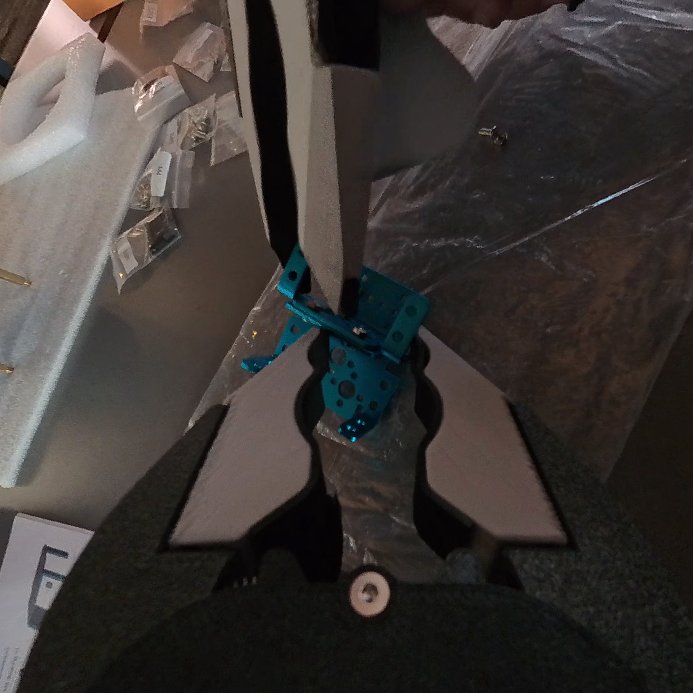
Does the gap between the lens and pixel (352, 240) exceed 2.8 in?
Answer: yes
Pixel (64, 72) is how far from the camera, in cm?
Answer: around 36.7 cm
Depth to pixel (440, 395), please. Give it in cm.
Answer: around 9.5 cm
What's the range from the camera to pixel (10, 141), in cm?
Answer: around 36.3 cm
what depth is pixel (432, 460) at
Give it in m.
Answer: around 0.075 m
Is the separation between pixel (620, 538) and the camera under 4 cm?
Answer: no
